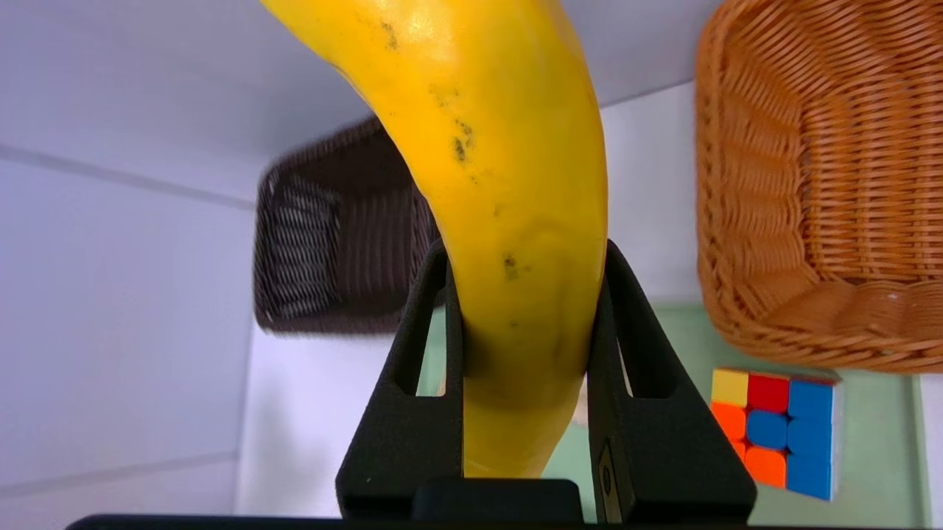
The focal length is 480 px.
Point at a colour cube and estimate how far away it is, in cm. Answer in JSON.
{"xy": [777, 411], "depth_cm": 24.2}
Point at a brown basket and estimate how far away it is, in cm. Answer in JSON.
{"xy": [820, 68], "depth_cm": 27.6}
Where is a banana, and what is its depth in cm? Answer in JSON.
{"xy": [466, 72], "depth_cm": 6.9}
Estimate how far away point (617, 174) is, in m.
0.388
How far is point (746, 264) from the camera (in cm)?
25.2
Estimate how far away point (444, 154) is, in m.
0.077
